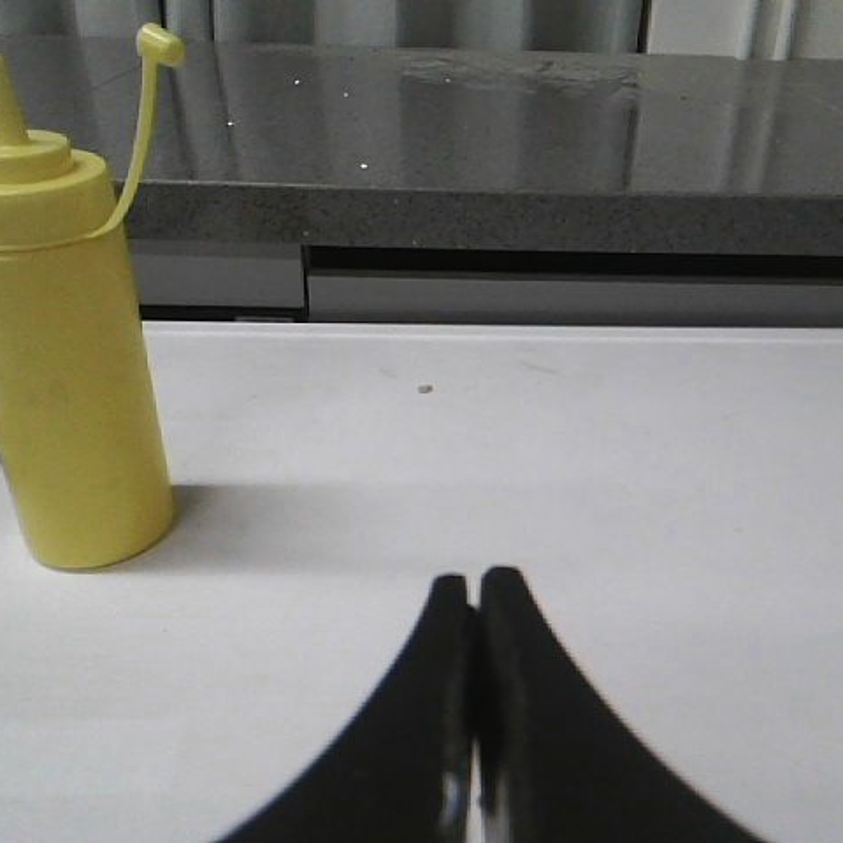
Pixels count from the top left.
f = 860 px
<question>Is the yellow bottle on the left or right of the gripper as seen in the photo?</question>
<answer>Left</answer>
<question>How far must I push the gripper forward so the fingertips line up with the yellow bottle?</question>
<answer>About 19.8 centimetres</answer>
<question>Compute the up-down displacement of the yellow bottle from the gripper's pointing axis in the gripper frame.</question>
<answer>2.5 centimetres up</answer>
